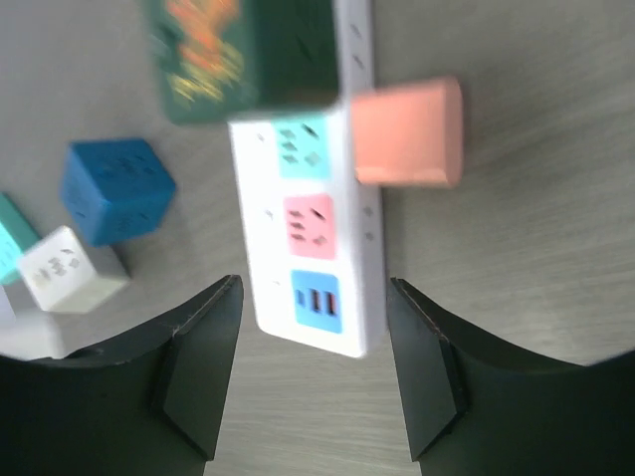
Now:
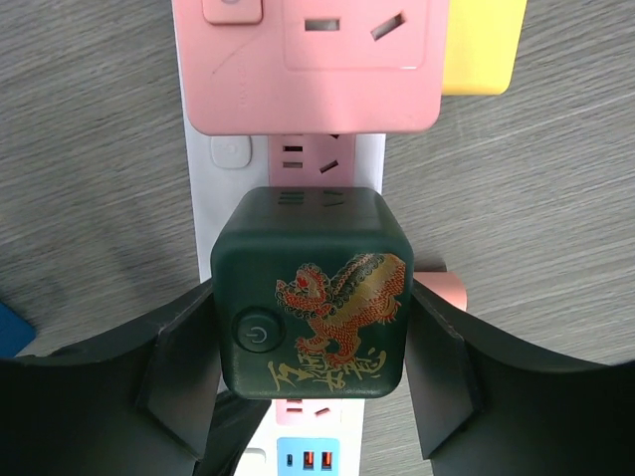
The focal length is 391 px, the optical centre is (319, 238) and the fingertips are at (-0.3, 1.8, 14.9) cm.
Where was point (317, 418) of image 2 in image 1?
[317, 249]
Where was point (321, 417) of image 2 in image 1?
[321, 248]
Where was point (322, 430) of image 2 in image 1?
[323, 264]
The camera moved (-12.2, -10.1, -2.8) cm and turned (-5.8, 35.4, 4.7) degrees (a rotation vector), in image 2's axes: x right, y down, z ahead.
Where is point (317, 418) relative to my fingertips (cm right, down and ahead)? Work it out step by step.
In image 1: (317, 249)
Lens distortion: small
With the camera's turn undone = (317, 249) rotated by (5.8, -35.4, -4.7) degrees = (37, 218)
Parallax in x = 37 - 317 = -280 px
Pixels from centre = 37 - 319 = -282 px
Depth = (focal length * move right - pixels from centre * move ahead) / parallax = (391 * (-12.2) - (-282) * (-2.8)) / (-280) = (-4770.2 - 789.6) / (-280) = -5559.8 / (-280) = 19.9 cm
Right of the camera = (x - centre x) * depth / focal length = (317 - 319) * 19.9 / 391 = -0.1 cm
Down from the camera = (y - centre y) * depth / focal length = (418 - 238) * 19.9 / 391 = 9.2 cm
From the fingertips = (right, down, depth) - fingertips = (-0.1, 9.2, 19.9) - (-0.3, 1.8, 14.9) = (0.2, 7.4, 5.0) cm
If I closed now, would that point be between the fingertips? no
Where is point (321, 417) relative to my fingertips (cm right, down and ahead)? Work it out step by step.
In image 1: (321, 248)
Lens distortion: small
With the camera's turn undone = (321, 248) rotated by (5.8, -35.4, -4.7) degrees = (43, 216)
Parallax in x = 43 - 321 = -278 px
Pixels from centre = 43 - 319 = -276 px
Depth = (focal length * move right - pixels from centre * move ahead) / parallax = (391 * (-12.2) - (-276) * (-2.8)) / (-278) = (-4770.2 - 772.8) / (-278) = -5543 / (-278) = 19.9 cm
Right of the camera = (x - centre x) * depth / focal length = (321 - 319) * 19.9 / 391 = 0.1 cm
Down from the camera = (y - centre y) * depth / focal length = (417 - 238) * 19.9 / 391 = 9.1 cm
From the fingertips = (right, down, depth) - fingertips = (0.1, 9.1, 19.9) - (-0.3, 1.8, 14.9) = (0.4, 7.3, 5.0) cm
If I closed now, would that point be between the fingertips? no
